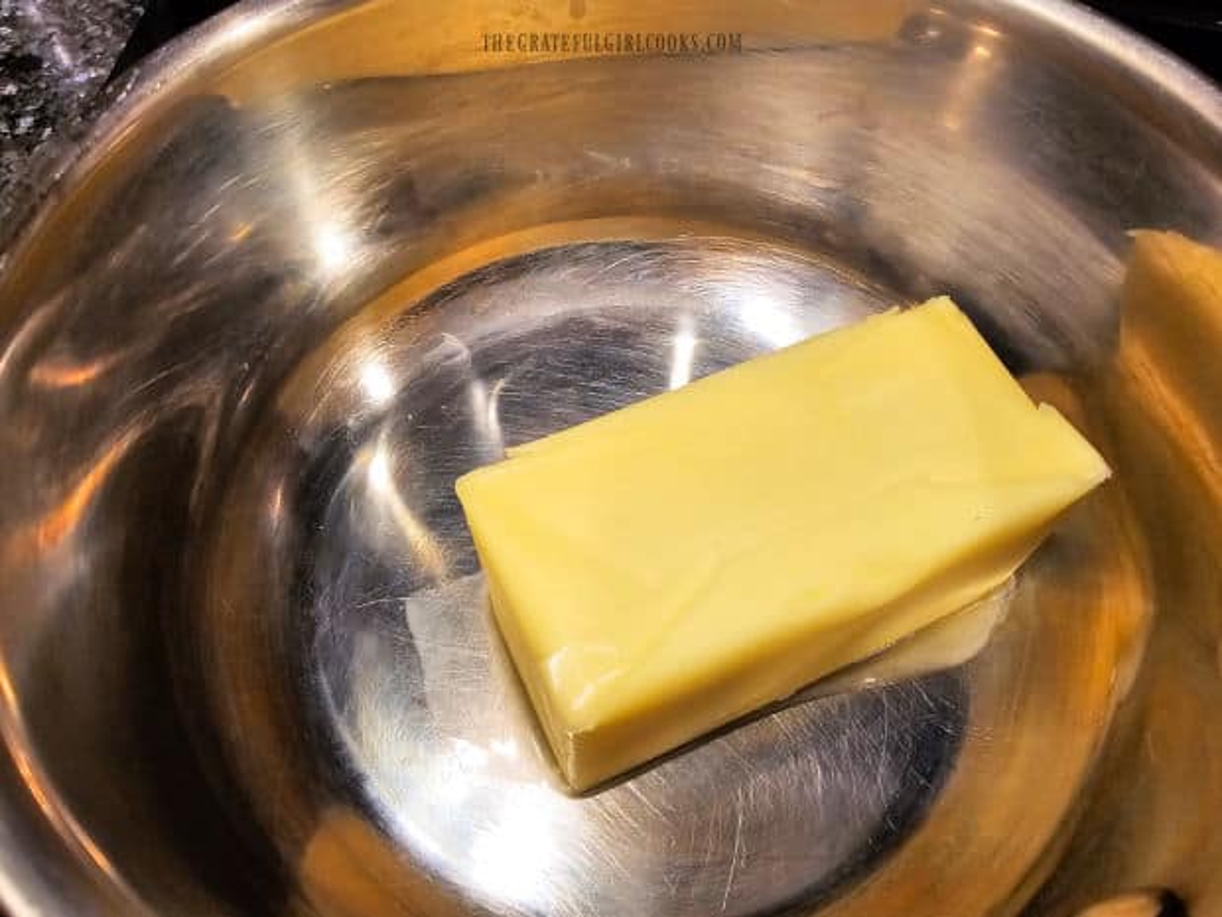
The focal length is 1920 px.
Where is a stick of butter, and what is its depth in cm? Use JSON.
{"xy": [765, 529], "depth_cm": 24.8}
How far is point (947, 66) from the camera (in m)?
0.288
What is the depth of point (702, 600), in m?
0.243
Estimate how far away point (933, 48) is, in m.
0.286
